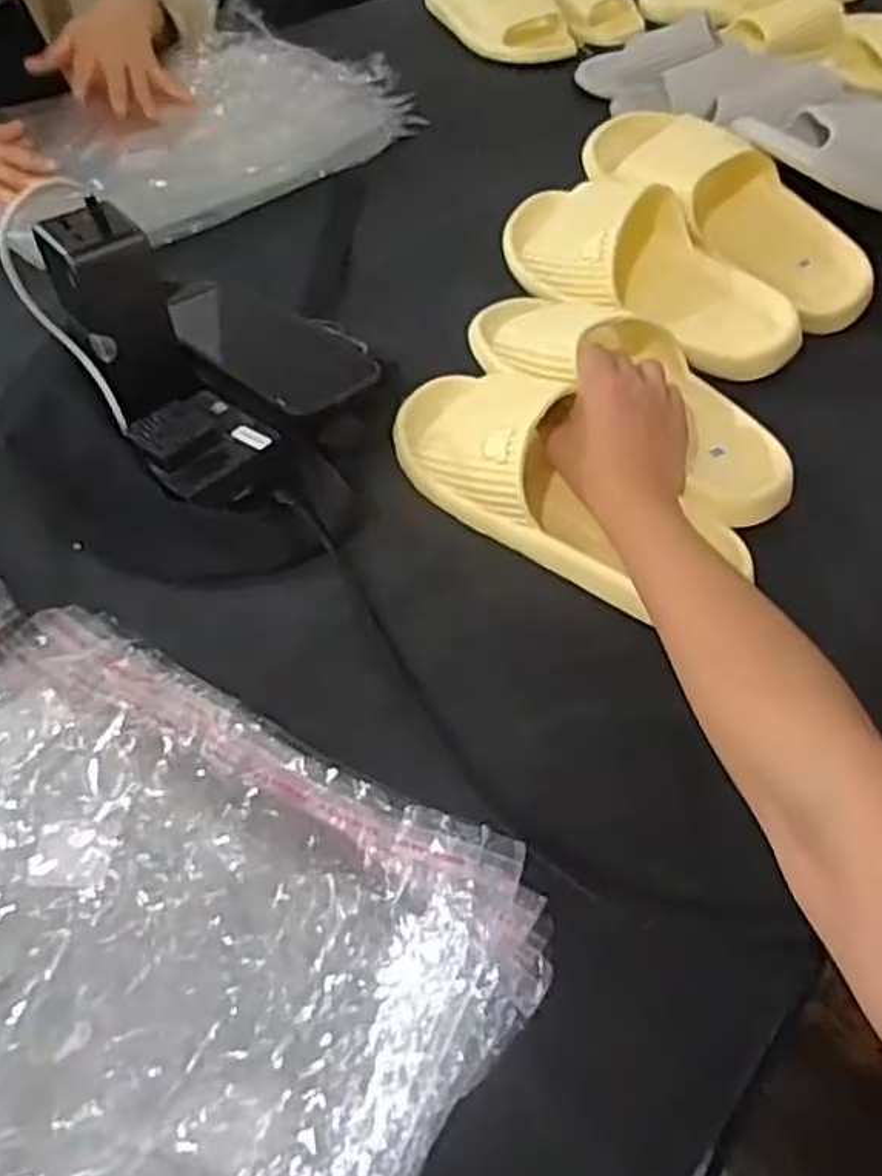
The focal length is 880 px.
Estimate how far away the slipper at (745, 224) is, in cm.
67.7
